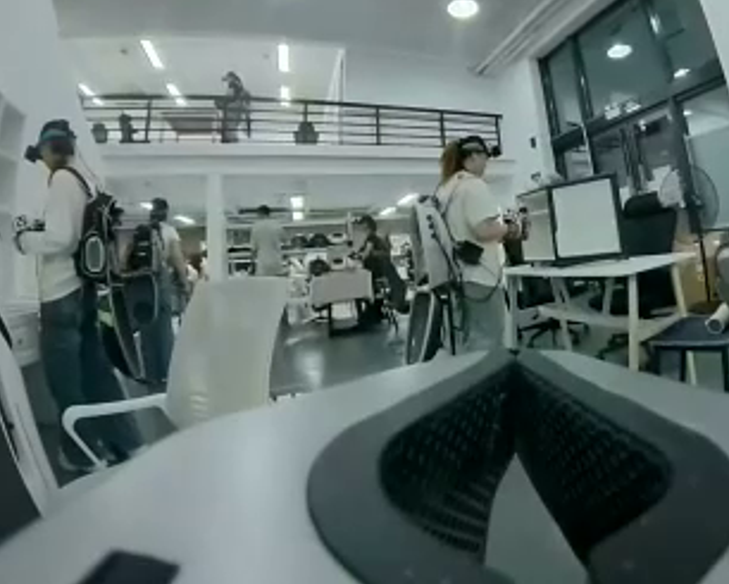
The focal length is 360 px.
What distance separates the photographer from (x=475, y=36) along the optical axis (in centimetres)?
552.0

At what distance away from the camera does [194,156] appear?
520.9 cm

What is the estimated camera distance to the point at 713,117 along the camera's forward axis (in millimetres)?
2430

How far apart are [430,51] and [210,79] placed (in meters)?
4.335

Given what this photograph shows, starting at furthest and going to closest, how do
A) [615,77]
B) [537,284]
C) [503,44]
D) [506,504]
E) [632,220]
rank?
[503,44], [615,77], [537,284], [632,220], [506,504]

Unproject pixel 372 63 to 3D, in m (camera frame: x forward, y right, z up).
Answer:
(5.865, -0.107, 4.090)

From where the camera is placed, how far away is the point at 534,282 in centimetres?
262.5

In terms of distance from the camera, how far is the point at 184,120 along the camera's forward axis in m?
5.601

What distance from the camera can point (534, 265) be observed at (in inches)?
78.23

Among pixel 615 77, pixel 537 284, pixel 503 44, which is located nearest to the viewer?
pixel 537 284

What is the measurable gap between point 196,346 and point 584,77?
604.8 centimetres

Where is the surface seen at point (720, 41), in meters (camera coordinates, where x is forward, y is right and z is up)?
(1.792, 3.501, 2.424)

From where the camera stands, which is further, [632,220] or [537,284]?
[537,284]

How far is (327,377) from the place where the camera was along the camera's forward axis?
10.131ft

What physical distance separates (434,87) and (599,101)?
313.1cm

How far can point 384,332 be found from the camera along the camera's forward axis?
14.478ft

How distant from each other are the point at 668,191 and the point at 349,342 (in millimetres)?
4203

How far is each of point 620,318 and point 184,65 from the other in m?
7.713

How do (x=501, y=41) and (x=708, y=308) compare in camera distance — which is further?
(x=501, y=41)

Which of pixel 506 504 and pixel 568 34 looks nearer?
pixel 506 504

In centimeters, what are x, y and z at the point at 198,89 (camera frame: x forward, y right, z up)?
(645.7, -344.9, 355.3)

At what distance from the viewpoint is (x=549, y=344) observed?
8.975ft

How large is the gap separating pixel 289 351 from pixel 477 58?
6.124 m
